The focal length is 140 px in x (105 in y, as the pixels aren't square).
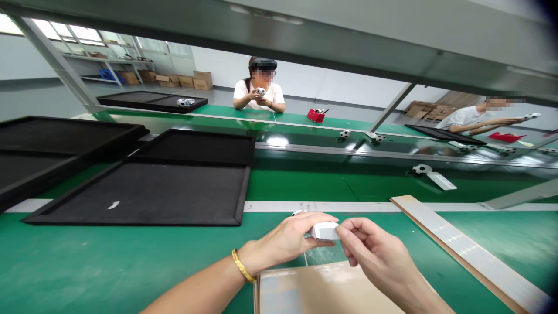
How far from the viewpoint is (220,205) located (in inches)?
14.71

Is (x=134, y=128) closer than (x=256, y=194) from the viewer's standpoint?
No

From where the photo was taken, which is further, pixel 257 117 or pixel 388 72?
pixel 257 117

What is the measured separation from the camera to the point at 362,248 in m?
0.18

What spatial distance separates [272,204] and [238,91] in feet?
4.05

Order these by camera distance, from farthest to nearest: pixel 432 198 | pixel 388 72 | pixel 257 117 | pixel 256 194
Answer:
pixel 257 117, pixel 388 72, pixel 432 198, pixel 256 194

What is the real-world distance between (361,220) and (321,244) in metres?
0.09

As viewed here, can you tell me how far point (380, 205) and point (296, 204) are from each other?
0.31 metres

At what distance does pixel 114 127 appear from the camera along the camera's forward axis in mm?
597

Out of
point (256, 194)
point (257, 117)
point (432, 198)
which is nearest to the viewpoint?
point (256, 194)

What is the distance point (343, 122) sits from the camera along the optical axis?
1.31m

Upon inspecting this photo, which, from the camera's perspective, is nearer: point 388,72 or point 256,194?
point 256,194

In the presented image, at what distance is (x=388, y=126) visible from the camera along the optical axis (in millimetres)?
1570

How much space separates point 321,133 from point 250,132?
678 millimetres

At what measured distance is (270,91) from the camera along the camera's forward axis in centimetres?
123.2

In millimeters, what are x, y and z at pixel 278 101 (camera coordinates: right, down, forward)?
(27, -695, 1268)

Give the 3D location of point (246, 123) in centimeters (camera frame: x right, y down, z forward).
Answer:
(-27.2, -41.5, 125.4)

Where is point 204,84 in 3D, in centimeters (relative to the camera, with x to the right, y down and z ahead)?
(-238.6, -328.5, 460.8)

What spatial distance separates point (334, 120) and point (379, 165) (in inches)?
35.01

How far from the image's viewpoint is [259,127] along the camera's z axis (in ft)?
4.10

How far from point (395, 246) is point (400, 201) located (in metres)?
0.46

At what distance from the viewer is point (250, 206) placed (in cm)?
39.9

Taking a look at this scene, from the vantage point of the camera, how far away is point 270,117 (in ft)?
4.39
